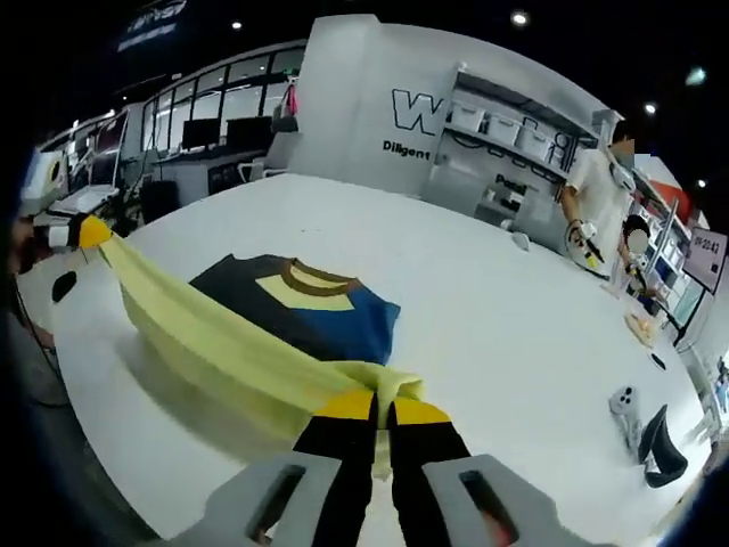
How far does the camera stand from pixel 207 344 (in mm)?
140

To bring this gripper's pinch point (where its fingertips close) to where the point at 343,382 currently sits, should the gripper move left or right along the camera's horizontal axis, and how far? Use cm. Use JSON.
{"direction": "left", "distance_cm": 3.0}

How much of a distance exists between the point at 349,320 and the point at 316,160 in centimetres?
264.0

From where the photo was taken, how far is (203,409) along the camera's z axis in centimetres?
16.0

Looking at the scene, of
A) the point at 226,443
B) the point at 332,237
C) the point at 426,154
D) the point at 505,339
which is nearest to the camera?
the point at 226,443

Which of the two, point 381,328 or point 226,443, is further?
point 381,328

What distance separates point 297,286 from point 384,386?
11.13 inches

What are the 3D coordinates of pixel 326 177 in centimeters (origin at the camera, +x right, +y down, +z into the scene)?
(-60.5, -124.8, 253.2)

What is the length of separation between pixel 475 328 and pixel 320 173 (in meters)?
2.67

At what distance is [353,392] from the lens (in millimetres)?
106

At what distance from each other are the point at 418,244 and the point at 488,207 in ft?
5.33

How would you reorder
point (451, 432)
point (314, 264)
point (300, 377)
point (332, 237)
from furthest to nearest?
1. point (332, 237)
2. point (314, 264)
3. point (300, 377)
4. point (451, 432)

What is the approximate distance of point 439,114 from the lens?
204.5 centimetres

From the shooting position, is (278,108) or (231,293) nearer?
(231,293)

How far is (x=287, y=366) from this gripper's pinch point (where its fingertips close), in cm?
6.7

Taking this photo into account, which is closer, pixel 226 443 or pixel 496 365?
pixel 226 443

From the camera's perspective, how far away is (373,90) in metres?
2.01

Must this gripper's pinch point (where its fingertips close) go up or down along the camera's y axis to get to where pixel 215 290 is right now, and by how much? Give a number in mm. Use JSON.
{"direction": "up", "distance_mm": 49}

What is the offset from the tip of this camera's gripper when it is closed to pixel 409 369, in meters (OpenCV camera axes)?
(0.026, 0.047, 0.151)

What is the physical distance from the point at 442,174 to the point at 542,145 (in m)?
1.01

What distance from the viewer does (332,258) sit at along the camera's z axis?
18.03 inches

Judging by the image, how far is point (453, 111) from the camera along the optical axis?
1.58 m

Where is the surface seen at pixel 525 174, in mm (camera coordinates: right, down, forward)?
(1645, -1242, 2132)

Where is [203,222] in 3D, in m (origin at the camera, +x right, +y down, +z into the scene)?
(-0.456, -0.163, 0.489)

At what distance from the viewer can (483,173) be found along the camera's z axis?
89.10 inches

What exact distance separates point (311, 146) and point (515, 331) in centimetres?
273.0

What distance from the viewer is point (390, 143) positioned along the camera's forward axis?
2.32 metres
